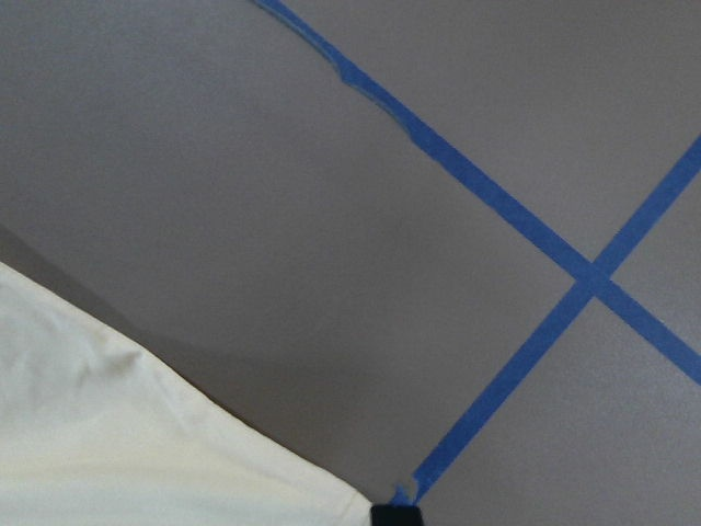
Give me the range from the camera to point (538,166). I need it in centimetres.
Approximately 22.3 cm.
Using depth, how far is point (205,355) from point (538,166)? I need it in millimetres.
Approximately 171 mm.
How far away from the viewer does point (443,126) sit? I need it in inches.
Approximately 8.8 in.
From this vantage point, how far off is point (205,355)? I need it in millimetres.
Approximately 229 mm.
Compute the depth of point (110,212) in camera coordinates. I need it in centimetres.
Approximately 23.0 cm.
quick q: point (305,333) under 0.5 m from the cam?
Yes.
